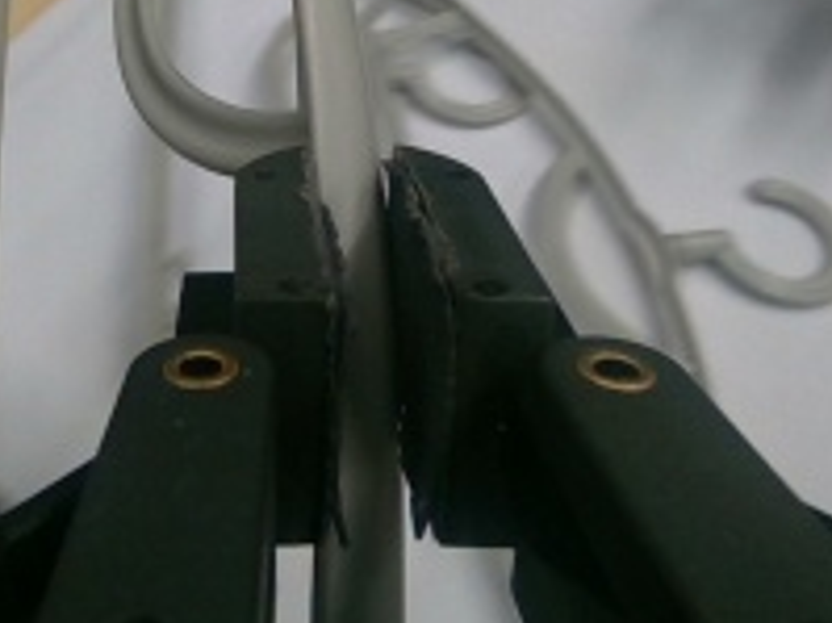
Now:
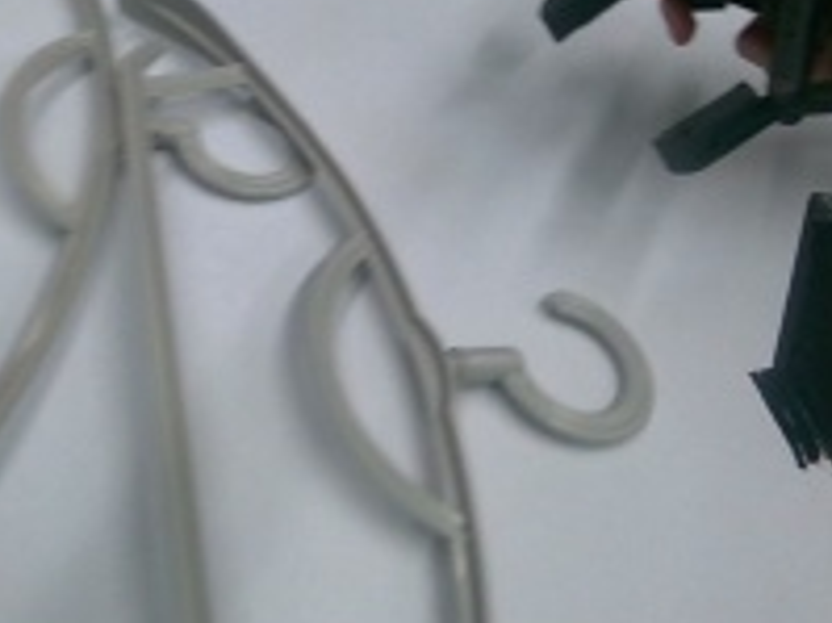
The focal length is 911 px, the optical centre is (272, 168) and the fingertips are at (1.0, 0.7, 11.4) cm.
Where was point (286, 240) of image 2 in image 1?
[513, 156]
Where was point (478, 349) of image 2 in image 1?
[692, 232]
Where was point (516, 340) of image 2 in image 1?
[726, 223]
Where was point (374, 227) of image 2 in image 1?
[589, 140]
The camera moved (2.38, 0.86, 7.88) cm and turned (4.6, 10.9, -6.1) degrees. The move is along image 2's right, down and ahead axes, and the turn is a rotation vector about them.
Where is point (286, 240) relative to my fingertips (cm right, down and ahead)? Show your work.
In image 1: (513, 156)
Lens distortion: small
Corrected for the turn = (513, 156) rotated by (-4.6, -10.9, 6.1) degrees = (331, 244)
Shift in x = 331 - 286 = 45 px
Pixels from centre = 331 - 272 = 59 px
Depth = (focal length * move right - pixels from centre * move ahead) / shift = (911 * 2.38 - 59 * 7.88) / 45 = (2168.18 - 464.92) / 45 = 1703.26 / 45 = 37.9 cm
Right of the camera = (x - centre x) * depth / focal length = (286 - 272) * 37.9 / 911 = 0.6 cm
Down from the camera = (y - centre y) * depth / focal length = (240 - 168) * 37.9 / 911 = 3.0 cm
From the fingertips = (right, down, depth) - fingertips = (0.6, 3.0, 37.9) - (1.0, 0.7, 11.4) = (-0.4, 2.3, 26.5) cm
Would closing now pinch that exact spot? no
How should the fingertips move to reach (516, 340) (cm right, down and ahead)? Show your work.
In image 1: (726, 223)
Lens distortion: small
Corrected for the turn = (726, 223) rotated by (-4.6, -10.9, 6.1) degrees = (518, 327)
Shift in y = 327 - 340 = -13 px
Pixels from centre = 327 - 168 = 159 px
Depth = (focal length * move down - pixels from centre * move ahead) / shift = (911 * 0.86 - 159 * 7.88) / (-13) = (783.46 - 1252.92) / (-13) = -469.46 / (-13) = 36.1 cm
Right of the camera = (x - centre x) * depth / focal length = (516 - 272) * 36.1 / 911 = 9.7 cm
Down from the camera = (y - centre y) * depth / focal length = (340 - 168) * 36.1 / 911 = 6.8 cm
From the fingertips = (right, down, depth) - fingertips = (9.7, 6.8, 36.1) - (1.0, 0.7, 11.4) = (8.7, 6.1, 24.7) cm
Would closing now pinch that exact spot? no
